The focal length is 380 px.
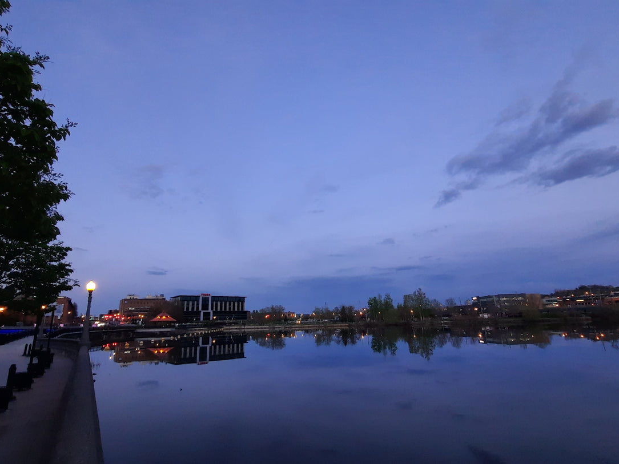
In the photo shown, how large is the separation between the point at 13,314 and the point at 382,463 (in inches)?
652

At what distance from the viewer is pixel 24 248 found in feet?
42.2

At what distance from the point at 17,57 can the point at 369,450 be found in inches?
501

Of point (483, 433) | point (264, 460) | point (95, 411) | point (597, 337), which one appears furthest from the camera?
point (597, 337)

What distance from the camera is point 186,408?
54.4ft

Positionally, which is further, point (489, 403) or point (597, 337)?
point (597, 337)

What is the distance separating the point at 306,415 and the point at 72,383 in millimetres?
9148

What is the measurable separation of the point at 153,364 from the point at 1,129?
97.1ft

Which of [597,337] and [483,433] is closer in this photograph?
[483,433]

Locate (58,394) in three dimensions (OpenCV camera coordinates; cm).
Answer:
(-955, 618, 1424)

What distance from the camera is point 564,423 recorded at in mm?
14480

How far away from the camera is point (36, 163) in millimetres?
5488

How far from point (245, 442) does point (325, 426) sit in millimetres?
3274

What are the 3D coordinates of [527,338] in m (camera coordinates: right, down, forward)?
(33.77, 16.57, 58.51)

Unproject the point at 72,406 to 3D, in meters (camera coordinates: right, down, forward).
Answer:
(-4.74, 3.49, 7.50)

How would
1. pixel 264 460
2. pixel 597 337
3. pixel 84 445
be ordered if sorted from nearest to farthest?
pixel 84 445, pixel 264 460, pixel 597 337

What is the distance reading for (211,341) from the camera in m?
61.8

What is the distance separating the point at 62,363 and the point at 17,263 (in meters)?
14.7

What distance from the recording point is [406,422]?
47.7 feet

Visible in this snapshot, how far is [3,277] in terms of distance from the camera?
42.5 feet

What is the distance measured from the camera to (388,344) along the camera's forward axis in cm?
5310

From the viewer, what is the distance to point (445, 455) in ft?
37.3

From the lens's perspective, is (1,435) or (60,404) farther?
(60,404)
